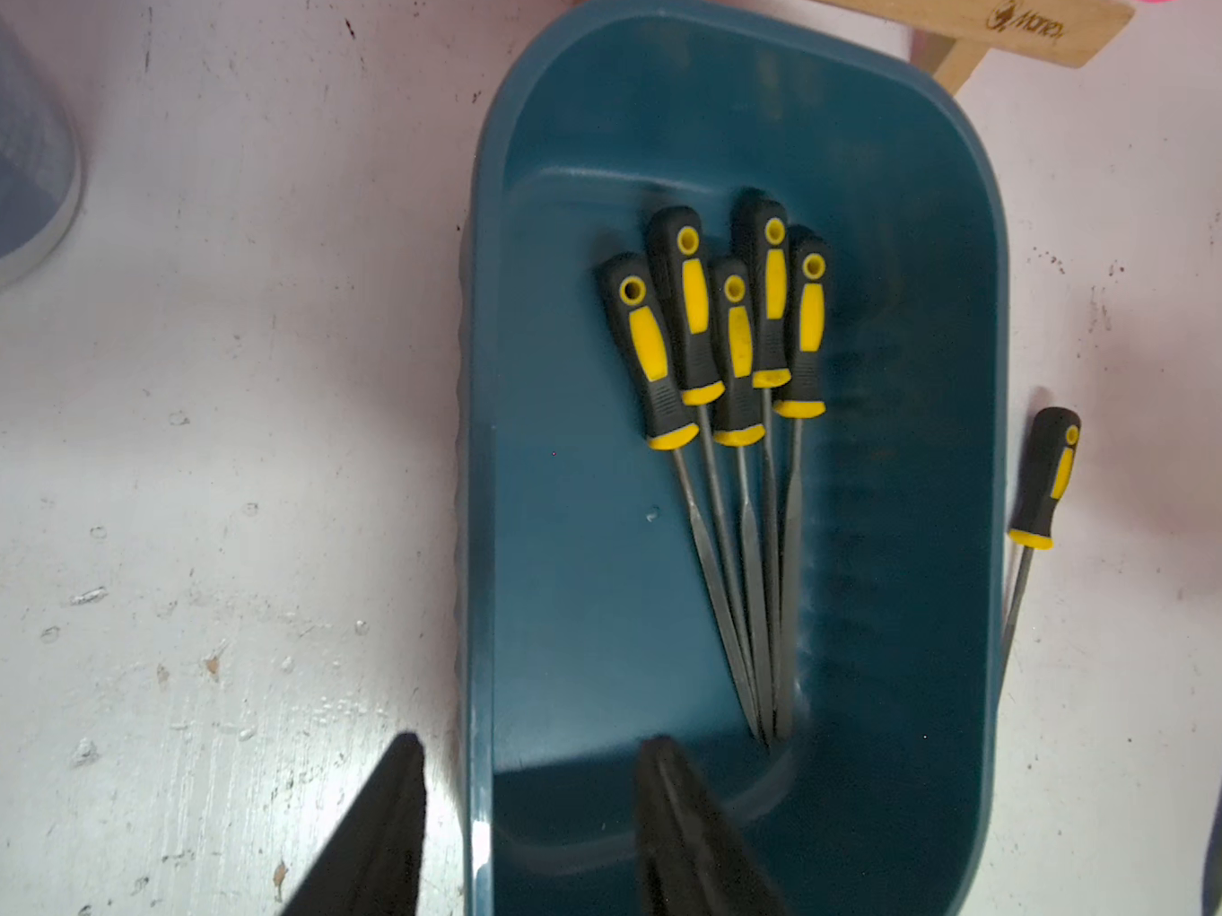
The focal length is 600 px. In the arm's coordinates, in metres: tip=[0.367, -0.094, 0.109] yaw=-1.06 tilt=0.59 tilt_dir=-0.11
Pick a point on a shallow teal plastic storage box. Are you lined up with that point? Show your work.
Shallow teal plastic storage box: at (667, 100)
Spot straight below the gripper: (474, 693)
Error right in the picture ≈ 0.065 m
Error up in the picture ≈ 0.139 m
Picture right, in the arm's axes = (cos(yaw), sin(yaw)) = (cos(-1.06), sin(-1.06)) = (0.489, -0.872)
Picture up, in the arm's axes = (-sin(yaw), cos(yaw)) = (0.872, 0.489)
Move = error right × picture right + error up × picture up = 0.065 × (0.489, -0.872) + 0.139 × (0.872, 0.489) = (0.153, 0.011) m
New position = tip + move = (0.367, -0.094) + (0.153, 0.011) = (0.520, -0.083) m
Length of the move = √(0.153² + 0.011²) = 0.153 m
Lined up (within 0.02 m)? 0.153 ≥ 0.02, so no
